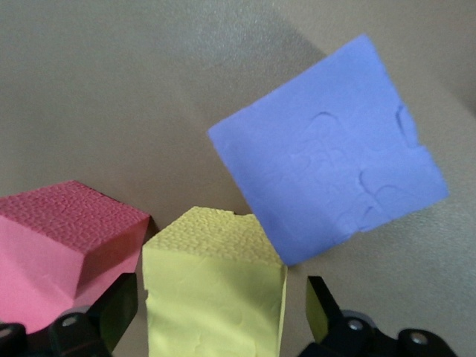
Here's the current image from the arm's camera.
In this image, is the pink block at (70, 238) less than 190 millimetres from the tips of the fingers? yes
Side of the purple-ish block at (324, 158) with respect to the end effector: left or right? right
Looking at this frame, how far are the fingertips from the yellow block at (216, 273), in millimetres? 55
